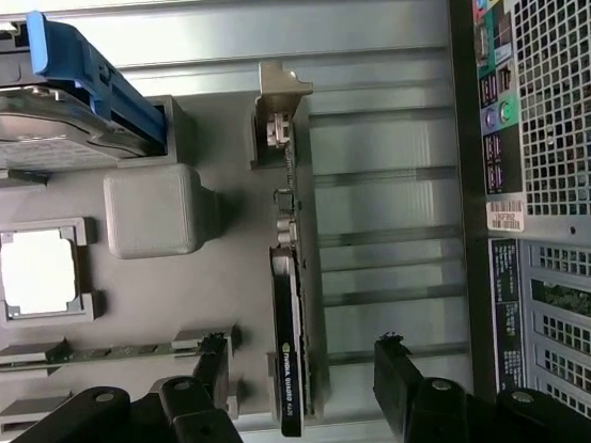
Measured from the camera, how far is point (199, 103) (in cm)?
26.8

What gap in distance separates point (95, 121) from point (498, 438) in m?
0.158

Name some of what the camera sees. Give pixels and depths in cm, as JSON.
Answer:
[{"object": "hard drive", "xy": [33, 135], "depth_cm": 15.5}, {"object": "gpu", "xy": [290, 316], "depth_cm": 19.6}, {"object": "memory stick", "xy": [108, 350], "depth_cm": 25.5}, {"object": "processor", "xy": [40, 273], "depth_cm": 24.7}]

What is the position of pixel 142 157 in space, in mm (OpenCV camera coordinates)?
(-83, -35, 226)

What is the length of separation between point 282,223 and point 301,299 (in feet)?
0.121

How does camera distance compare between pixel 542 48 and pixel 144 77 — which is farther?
pixel 144 77

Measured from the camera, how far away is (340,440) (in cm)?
28.1

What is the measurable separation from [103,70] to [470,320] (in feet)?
0.808

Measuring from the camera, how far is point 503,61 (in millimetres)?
237

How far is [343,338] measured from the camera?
281 millimetres

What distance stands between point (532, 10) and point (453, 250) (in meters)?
0.143

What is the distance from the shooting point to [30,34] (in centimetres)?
10.7

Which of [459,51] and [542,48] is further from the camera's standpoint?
[459,51]

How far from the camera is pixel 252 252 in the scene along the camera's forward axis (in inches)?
10.67

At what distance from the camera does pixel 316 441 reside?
28.1 centimetres

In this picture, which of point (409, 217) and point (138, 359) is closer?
point (138, 359)

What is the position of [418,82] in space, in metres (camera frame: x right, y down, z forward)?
(0.080, -0.091, 0.278)

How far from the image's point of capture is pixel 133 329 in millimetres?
265
